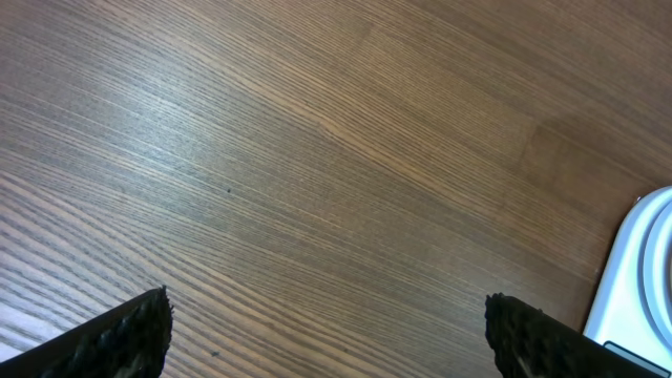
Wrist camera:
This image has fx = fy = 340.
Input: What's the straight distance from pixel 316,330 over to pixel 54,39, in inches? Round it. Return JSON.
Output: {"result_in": 10}
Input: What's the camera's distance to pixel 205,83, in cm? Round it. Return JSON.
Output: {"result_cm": 24}
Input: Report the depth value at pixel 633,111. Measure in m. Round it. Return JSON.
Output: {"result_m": 0.31}
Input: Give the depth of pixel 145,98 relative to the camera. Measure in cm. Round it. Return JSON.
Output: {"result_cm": 23}
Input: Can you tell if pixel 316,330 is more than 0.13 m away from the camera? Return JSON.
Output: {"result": true}
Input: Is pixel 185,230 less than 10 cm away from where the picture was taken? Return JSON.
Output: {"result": false}
